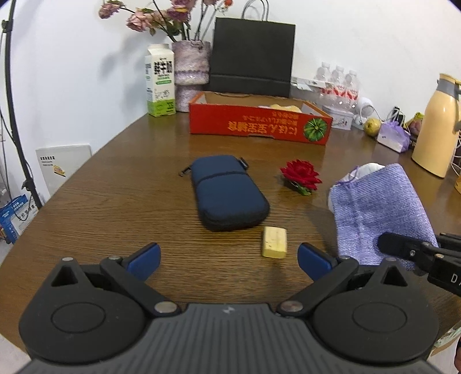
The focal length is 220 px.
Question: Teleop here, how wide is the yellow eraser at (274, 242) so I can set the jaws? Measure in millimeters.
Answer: roughly 24 mm

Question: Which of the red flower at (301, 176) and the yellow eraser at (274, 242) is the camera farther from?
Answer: the red flower

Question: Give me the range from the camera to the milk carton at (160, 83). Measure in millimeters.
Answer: roughly 562 mm

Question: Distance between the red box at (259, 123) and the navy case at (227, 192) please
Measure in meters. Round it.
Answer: roughly 0.27 m

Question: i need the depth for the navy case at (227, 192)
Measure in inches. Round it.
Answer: roughly 9 in

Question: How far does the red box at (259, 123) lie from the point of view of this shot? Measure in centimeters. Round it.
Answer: roughly 45 cm

